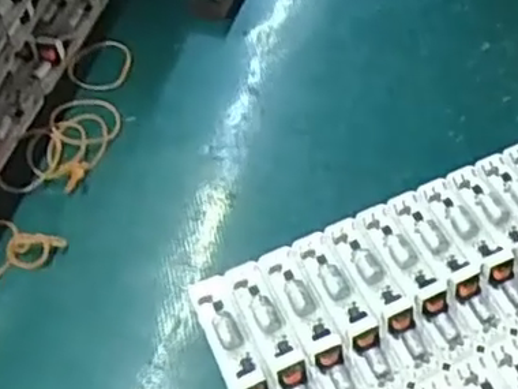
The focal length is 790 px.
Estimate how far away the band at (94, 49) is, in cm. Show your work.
Edge pixels: (67, 65), (132, 65)
Real size ≈ 3.3 cm
Size in pixels = 132 − 67 = 65 px
Distance = focal length × real size / size in pixels = 790 × 3.3 / 65 = 40.1 cm
